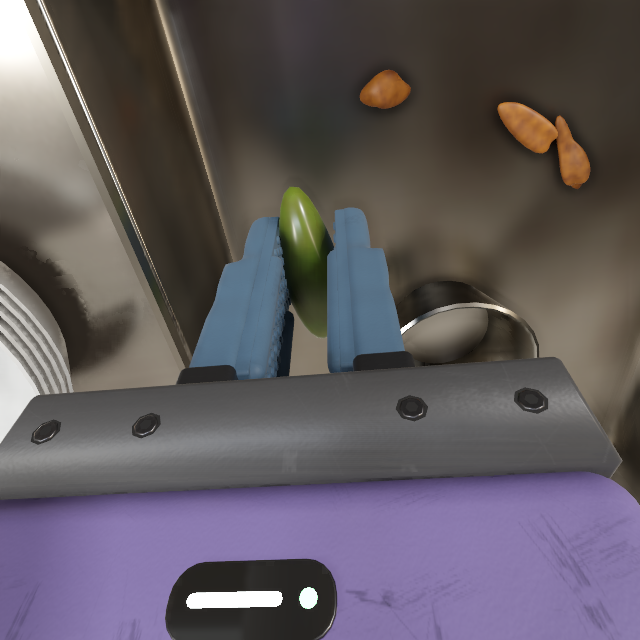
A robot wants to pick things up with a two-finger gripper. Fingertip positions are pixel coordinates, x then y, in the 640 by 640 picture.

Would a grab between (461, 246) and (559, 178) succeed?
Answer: No

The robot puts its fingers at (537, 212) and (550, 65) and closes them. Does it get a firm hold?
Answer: Yes

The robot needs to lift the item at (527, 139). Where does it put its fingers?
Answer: [[490, 180], [603, 95]]

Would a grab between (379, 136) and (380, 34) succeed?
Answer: Yes

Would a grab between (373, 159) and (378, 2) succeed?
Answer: Yes

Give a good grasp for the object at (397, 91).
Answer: [[382, 133], [389, 37]]

